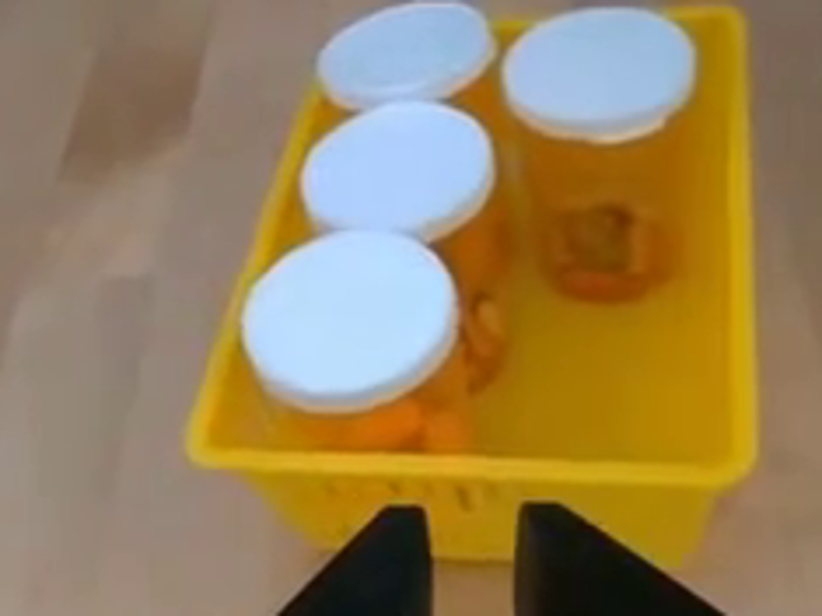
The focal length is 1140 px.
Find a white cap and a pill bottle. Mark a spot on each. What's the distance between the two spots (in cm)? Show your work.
White cap: pixel (355, 306), depth ≈ 23.4 cm
Pill bottle: pixel (603, 68), depth ≈ 26.8 cm
Difference in the image plane ≈ 8.3 cm
Depth difference = 26.8 - 23.4 = 3.4 cm
Total distance = √(difference in the image plane² + depth difference²) = √(8.3² + 3.4²) = 9.0 cm
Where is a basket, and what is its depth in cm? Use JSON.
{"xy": [617, 407], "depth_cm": 28.1}
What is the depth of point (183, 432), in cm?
30.8
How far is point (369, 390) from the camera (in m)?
0.222
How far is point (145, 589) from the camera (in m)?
0.278
